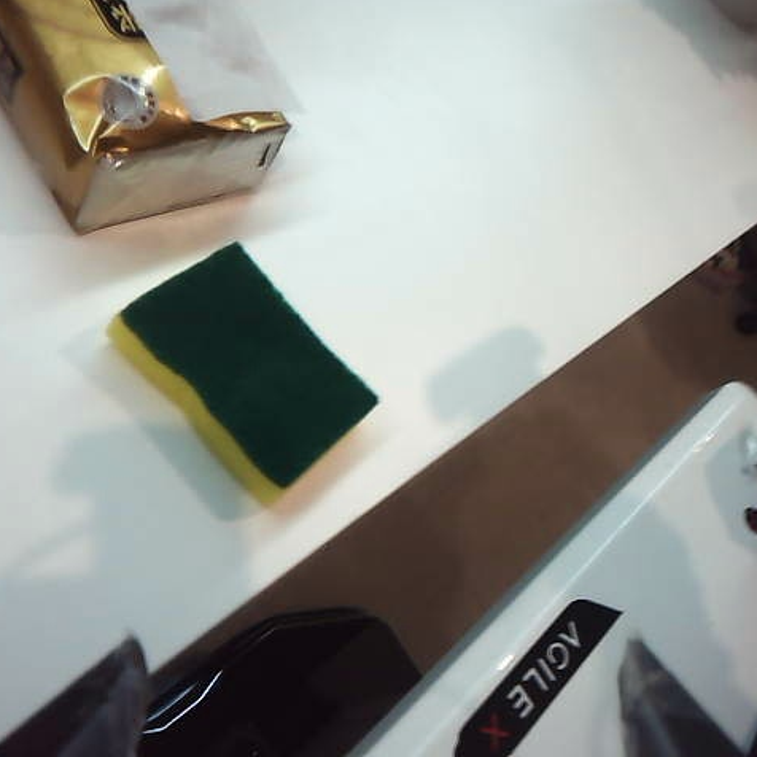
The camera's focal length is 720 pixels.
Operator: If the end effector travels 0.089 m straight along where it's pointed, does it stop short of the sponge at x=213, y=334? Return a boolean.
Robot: true
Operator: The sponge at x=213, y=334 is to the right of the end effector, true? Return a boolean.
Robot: false
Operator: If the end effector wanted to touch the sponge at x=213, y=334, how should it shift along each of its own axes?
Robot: 0.098 m left, 0.058 m down, 0.221 m forward
